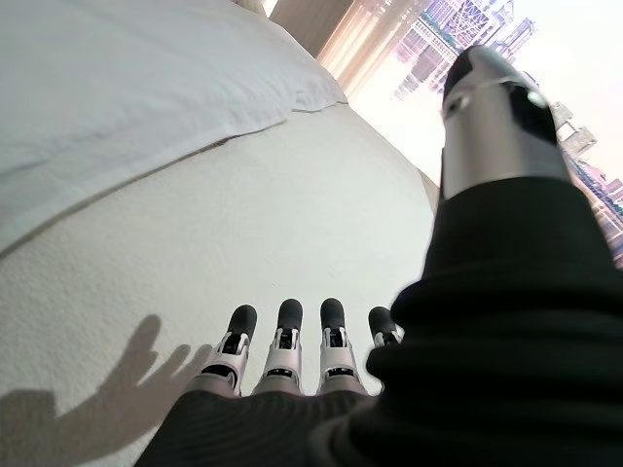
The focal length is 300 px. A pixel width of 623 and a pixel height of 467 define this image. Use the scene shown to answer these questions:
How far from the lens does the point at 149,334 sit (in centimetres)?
24.8

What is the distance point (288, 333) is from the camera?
117 millimetres

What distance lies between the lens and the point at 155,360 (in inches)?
9.59

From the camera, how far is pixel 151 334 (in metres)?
0.248
